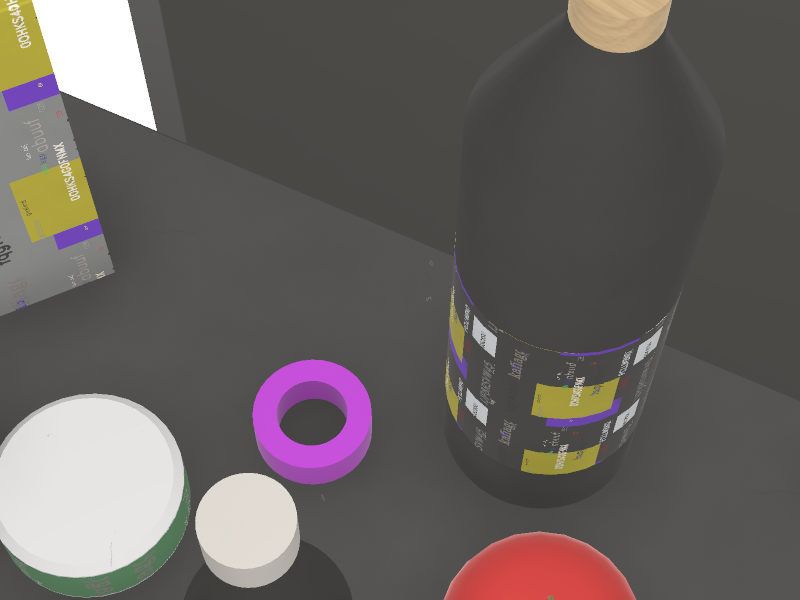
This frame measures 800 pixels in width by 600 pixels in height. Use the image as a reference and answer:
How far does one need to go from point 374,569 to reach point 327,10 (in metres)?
0.450

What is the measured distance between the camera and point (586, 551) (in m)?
0.640

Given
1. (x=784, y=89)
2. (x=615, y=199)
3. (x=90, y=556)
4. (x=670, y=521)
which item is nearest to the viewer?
(x=615, y=199)

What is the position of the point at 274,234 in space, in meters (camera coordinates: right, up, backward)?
(-0.062, 0.032, -0.786)

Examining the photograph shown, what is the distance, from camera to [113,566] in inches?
26.38

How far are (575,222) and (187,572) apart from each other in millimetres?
283

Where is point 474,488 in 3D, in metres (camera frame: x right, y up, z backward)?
(0.034, -0.085, -0.722)

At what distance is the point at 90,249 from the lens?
74.8 cm

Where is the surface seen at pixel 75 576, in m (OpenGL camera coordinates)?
(-0.136, -0.116, -0.669)

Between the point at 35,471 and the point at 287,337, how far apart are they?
0.451 ft

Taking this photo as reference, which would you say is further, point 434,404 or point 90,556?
point 434,404

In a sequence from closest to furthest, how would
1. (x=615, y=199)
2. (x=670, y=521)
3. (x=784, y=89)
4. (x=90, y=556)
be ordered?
(x=615, y=199)
(x=90, y=556)
(x=670, y=521)
(x=784, y=89)

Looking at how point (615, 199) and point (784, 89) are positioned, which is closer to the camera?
point (615, 199)

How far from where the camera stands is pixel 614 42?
0.468 m

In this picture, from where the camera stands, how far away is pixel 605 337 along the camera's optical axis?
573 mm

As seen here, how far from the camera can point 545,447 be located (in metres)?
0.658

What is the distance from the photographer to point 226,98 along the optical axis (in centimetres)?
118.2

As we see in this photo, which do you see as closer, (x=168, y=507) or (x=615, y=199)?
(x=615, y=199)

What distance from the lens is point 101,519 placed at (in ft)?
2.221

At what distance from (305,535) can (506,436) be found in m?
0.112

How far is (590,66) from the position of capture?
0.481 metres

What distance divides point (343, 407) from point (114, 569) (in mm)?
130

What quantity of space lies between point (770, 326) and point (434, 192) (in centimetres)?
25.6
